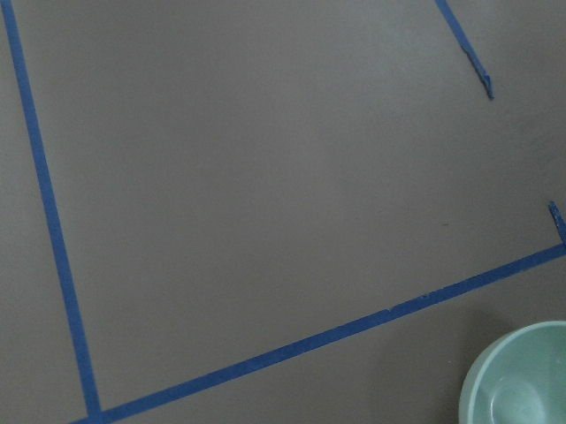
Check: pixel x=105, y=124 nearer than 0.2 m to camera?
nope

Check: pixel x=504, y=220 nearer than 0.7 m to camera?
yep

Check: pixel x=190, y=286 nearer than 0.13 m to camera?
nope

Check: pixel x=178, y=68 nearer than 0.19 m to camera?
nope

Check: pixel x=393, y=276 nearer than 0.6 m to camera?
yep

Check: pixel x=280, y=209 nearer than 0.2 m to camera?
nope

